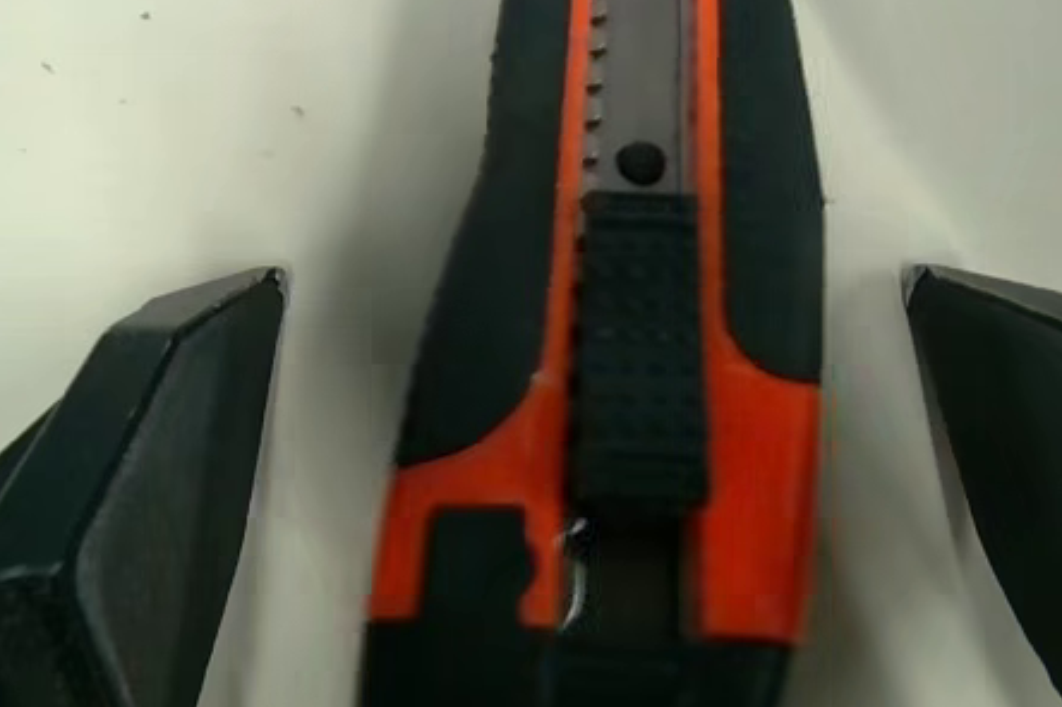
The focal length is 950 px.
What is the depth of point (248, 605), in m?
0.09
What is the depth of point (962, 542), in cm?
9.2
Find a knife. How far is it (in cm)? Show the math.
Location: (631, 226)
Edge pixels: (461, 222), (821, 262)
Size in pixels = sqrt((821 - 461)^2 + (262 - 222)^2) = 362 px
Actual size: about 3.1 cm
Depth = focal length * actual size / size in pixels = 950 * 3.1 / 362 = 8.1 cm
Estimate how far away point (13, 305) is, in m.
0.10
